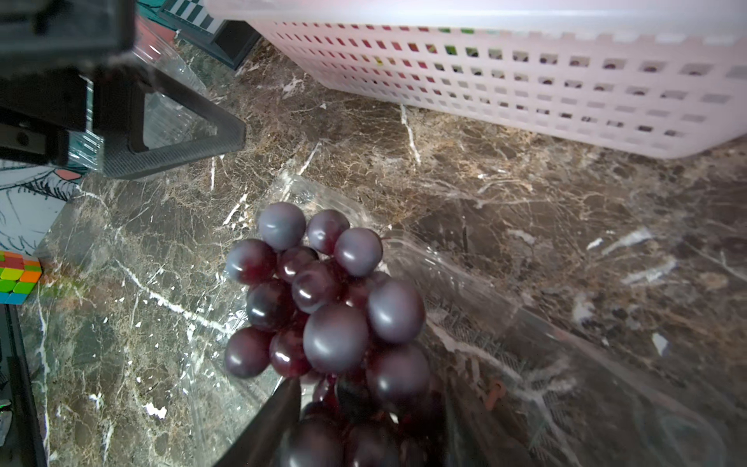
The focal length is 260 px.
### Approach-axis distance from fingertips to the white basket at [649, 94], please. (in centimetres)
5.6 centimetres

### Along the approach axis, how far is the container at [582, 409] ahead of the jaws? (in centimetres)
1.8 centimetres

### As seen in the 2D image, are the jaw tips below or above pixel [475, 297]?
below

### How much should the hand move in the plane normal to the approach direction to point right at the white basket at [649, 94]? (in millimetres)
111 millimetres right, 90 millimetres up

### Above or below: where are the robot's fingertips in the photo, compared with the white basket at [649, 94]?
below

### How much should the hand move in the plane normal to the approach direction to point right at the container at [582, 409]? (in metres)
0.103 metres right, 0.038 metres down

